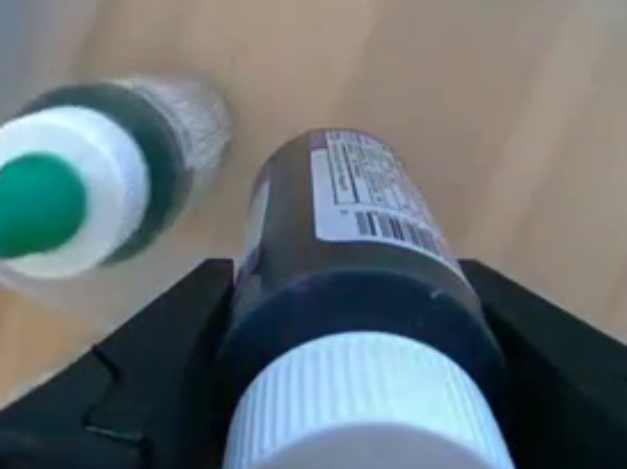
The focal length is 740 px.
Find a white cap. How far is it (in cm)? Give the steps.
Position in the image: (364, 415)
Edge pixels: (227, 449), (506, 449)
Size in the image = 506 - 227 = 279 px
True size ≈ 2.4 cm
Depth = focal length × true size / size in the image = 740 × 2.4 / 279 = 6.4 cm
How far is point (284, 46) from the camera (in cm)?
20.6
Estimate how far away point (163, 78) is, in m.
0.19
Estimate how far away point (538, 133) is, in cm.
20.4
